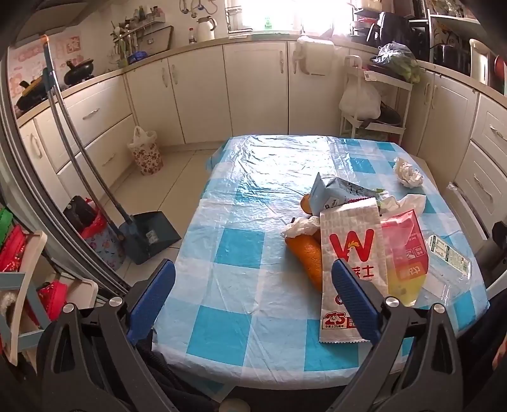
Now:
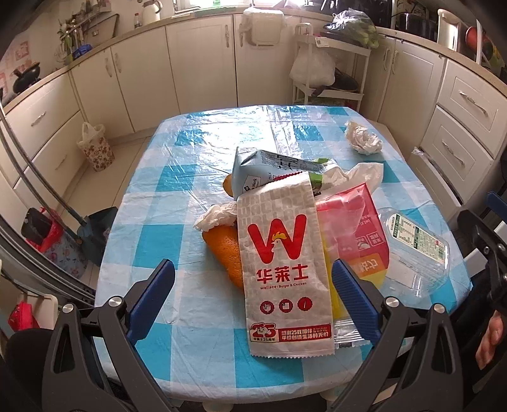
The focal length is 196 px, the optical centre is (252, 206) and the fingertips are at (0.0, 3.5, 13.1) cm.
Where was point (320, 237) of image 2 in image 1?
[383, 246]
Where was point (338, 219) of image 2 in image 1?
[394, 234]
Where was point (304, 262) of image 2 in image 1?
[371, 264]
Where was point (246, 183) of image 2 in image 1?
[327, 202]
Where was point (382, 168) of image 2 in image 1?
[425, 199]
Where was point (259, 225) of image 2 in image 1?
[338, 235]
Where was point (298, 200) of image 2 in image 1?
[368, 218]
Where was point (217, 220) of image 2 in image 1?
[303, 229]
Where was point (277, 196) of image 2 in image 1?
[353, 214]
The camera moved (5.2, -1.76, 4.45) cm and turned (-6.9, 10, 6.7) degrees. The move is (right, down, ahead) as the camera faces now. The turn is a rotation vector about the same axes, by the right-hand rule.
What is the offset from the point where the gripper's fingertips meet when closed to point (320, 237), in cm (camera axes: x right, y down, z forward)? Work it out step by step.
Match in image 1: (383, 246)
Lens distortion: too large to triangulate
Depth ~ 13.8 cm
Right of the camera ~ 5.1 cm
Down from the camera ~ 2.3 cm
Offset = (right, down, depth) - fingertips = (5.1, 2.3, 13.8) - (0.0, 3.5, 13.1) = (5.1, -1.2, 0.7) cm
Would the fingertips close on that exact spot? no
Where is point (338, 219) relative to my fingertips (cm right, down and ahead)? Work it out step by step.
Match in image 1: (394, 234)
Lens distortion: too large to triangulate
Depth ~ 14.6 cm
Right of the camera ~ 6.9 cm
Down from the camera ~ 1.0 cm
Offset = (right, down, depth) - fingertips = (6.9, 1.0, 14.6) - (0.0, 3.5, 13.1) = (6.9, -2.5, 1.5) cm
Would the fingertips close on that exact spot? no
